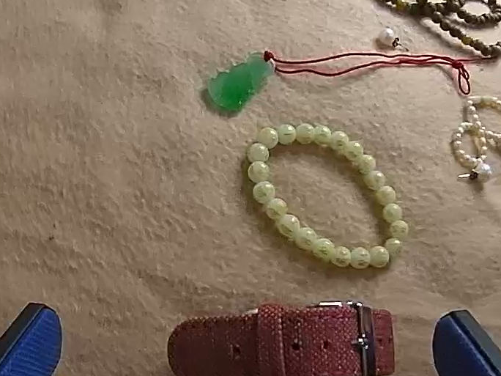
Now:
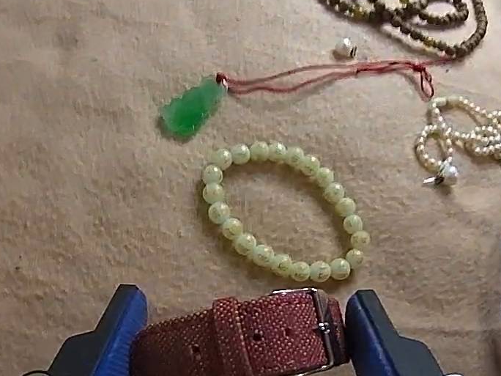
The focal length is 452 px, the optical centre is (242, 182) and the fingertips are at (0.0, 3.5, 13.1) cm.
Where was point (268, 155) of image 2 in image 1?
[313, 138]
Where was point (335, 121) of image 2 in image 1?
[377, 109]
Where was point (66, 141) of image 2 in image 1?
[107, 107]
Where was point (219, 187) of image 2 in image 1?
[265, 166]
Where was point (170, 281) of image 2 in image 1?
[211, 260]
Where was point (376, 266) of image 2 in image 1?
[412, 256]
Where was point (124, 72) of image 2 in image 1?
[168, 41]
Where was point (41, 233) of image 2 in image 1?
[77, 202]
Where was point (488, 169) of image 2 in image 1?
out of view
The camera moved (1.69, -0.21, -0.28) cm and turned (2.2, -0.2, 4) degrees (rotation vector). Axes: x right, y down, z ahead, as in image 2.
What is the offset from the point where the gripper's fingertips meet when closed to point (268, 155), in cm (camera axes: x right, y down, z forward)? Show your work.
In image 1: (313, 138)
Lens distortion: small
Corrected for the turn = (313, 138) rotated by (-2.2, 0.2, -4) degrees = (312, 151)
Shift in x = 312 - 268 = 44 px
Pixels from centre = 312 - 242 = 70 px
Depth = (focal length * move right - pixels from centre * move ahead) / shift = (452 * 1.69 - 70 * (-0.28)) / 44 = (763.88 - (-19.6)) / 44 = 783.48 / 44 = 17.8 cm
Right of the camera = (x - centre x) * depth / focal length = (268 - 242) * 17.8 / 452 = 1.0 cm
Down from the camera = (y - centre y) * depth / focal length = (155 - 182) * 17.8 / 452 = -1.1 cm
Offset = (right, down, depth) - fingertips = (1.0, -1.1, 17.8) - (0.0, 3.5, 13.1) = (1.0, -4.6, 4.7) cm
If I closed now, would that point be between the fingertips? no
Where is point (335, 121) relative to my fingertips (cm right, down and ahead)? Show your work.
In image 1: (377, 109)
Lens distortion: too large to triangulate
Depth: about 19.3 cm
Right of the camera = (x - centre x) * depth / focal length = (335 - 242) * 19.3 / 452 = 4.0 cm
Down from the camera = (y - centre y) * depth / focal length = (121 - 182) * 19.3 / 452 = -2.6 cm
Offset = (right, down, depth) - fingertips = (4.0, -2.6, 19.3) - (0.0, 3.5, 13.1) = (4.0, -6.1, 6.2) cm
If I closed now, would that point be between the fingertips? no
